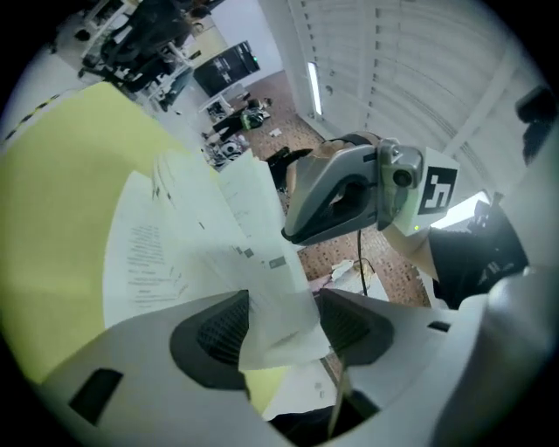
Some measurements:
Operator: Which is closest to the camera between the spot at pixel [218, 149] and the spot at pixel [252, 141]?
Robot: The spot at pixel [218, 149].
Operator: How far away from the viewer does the spot at pixel [270, 144] sit? Round it.
Robot: Roughly 3.4 m.
Operator: In the actual world, the spot at pixel [390, 270] is how far from the spot at pixel [218, 149]? Round it.
Robot: Roughly 4.5 m.
Operator: Range to the spot at pixel [348, 109]? Round it.
Robot: Roughly 2.1 m.
Operator: For this image, is the spot at pixel [331, 124] less than 1 m away from the camera? (Y/N)
Robot: N.
